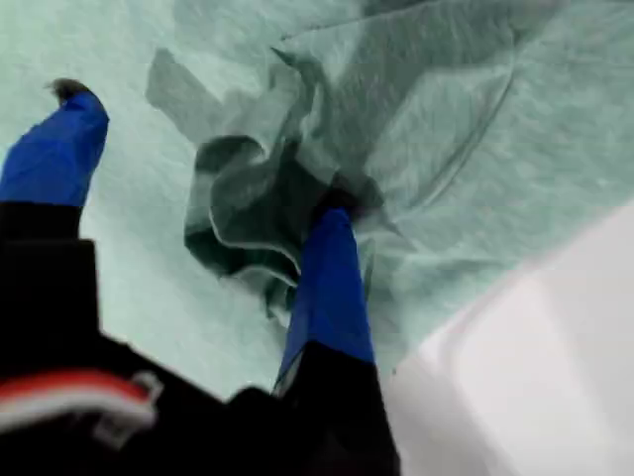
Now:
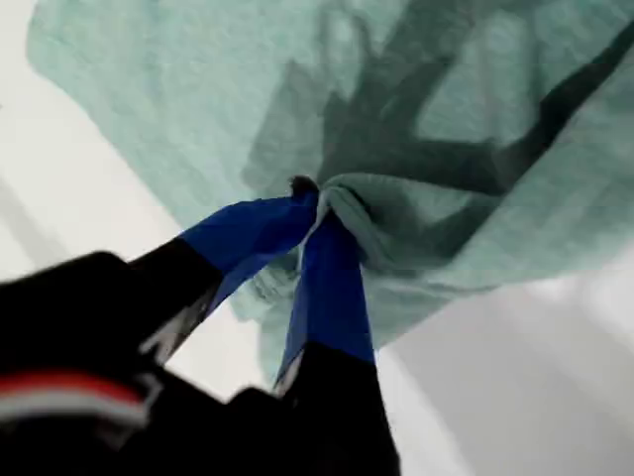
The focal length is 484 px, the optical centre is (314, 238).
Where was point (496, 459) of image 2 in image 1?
out of view
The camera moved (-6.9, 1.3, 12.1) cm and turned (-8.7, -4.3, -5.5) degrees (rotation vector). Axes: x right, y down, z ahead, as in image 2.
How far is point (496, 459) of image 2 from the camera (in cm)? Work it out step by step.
Match in image 1: out of view, so can't triangulate
Depth ≈ 17.6 cm
